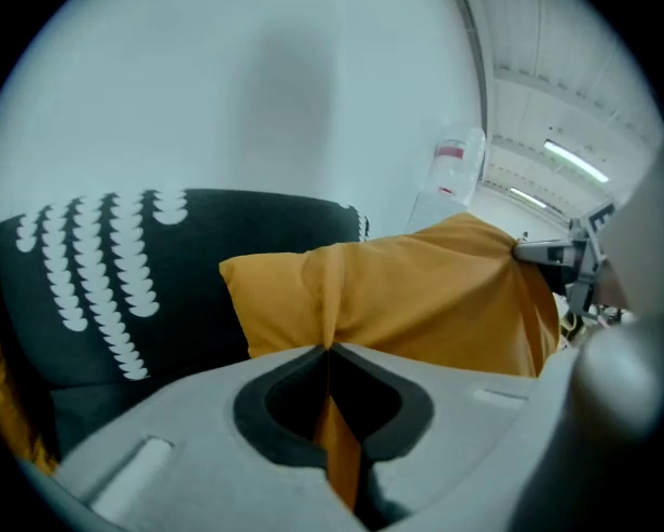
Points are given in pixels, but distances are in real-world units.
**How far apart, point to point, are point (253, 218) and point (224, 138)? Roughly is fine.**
Estimated: 154 millimetres.

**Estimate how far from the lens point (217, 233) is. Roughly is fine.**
I'd say 221 millimetres.

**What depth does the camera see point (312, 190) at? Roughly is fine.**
Estimated at 381 millimetres.

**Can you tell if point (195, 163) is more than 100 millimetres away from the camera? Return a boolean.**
true

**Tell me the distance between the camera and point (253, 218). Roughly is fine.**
Depth: 266 millimetres.

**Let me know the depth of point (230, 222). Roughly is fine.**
Close to 236 millimetres.

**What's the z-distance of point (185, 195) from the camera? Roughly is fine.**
That's 192 millimetres.

